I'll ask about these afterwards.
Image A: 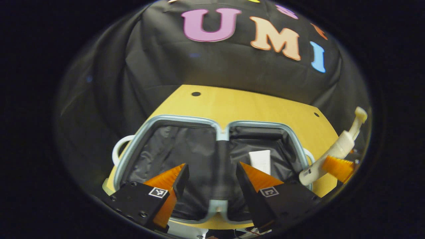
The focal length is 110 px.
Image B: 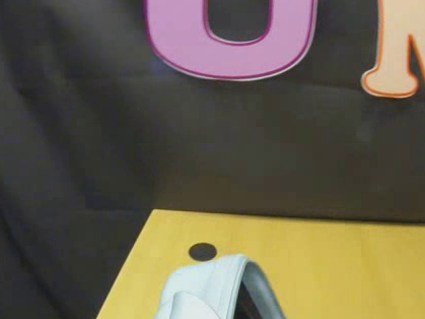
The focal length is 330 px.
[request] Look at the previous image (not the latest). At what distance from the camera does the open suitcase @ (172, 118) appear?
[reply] 12.3 inches from the camera.
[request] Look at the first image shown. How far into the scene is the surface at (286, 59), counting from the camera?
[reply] Its depth is about 15.5 inches.
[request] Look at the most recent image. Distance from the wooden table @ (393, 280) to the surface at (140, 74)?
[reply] I'd say 24.3 inches.
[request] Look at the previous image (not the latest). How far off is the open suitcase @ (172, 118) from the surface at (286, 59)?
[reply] Looks like 26.8 inches.
